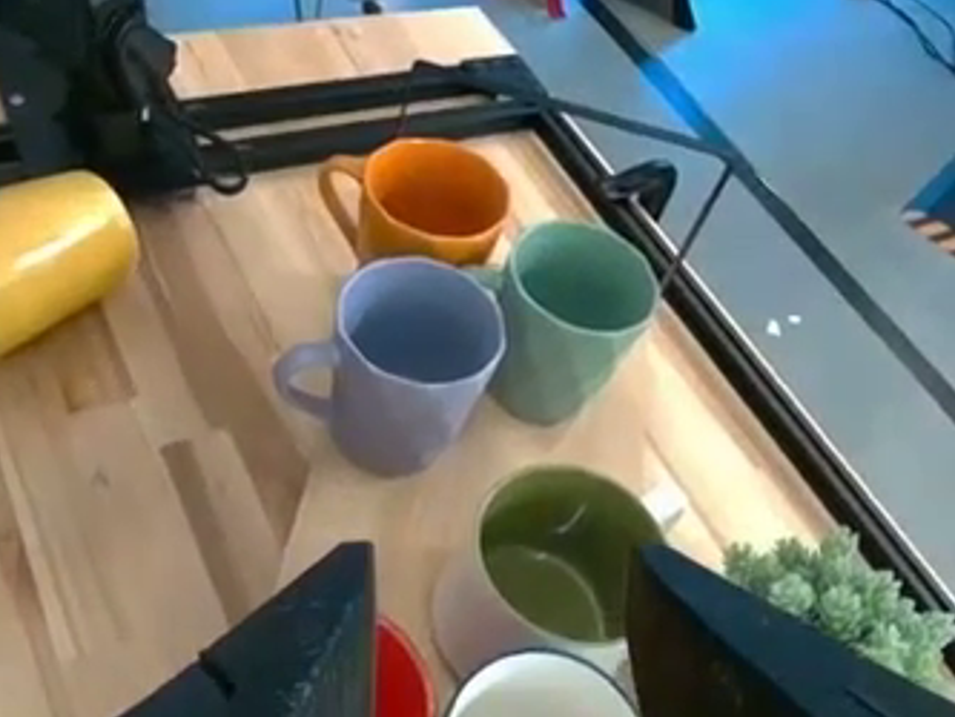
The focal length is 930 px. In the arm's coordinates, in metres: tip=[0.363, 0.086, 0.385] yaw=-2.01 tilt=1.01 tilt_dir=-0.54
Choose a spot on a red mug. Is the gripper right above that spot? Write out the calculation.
Red mug: pixel (400, 675)
Going straight down, the gripper lands: below the image
Offset right in the image ≈ 0.018 m
Offset up in the image ≈ 0.086 m
Image right, in the arm's axes = (cos(yaw), sin(yaw)) = (cos(-2.01), sin(-2.01)) = (-0.425, -0.905)
Image up, in the arm's axes = (-sin(yaw), cos(yaw)) = (0.905, -0.425)
Move = offset right · image right + offset up · image up = 0.018 · (-0.425, -0.905) + 0.086 · (0.905, -0.425) = (0.070, -0.053) m
Goal = tip + move = (0.363, 0.086) + (0.070, -0.053) = (0.433, 0.033) m
Distance to move = √(0.070² + (-0.053)²) = 0.088 m
Lined up (within 0.02 m)? 0.088 ≥ 0.02, so no
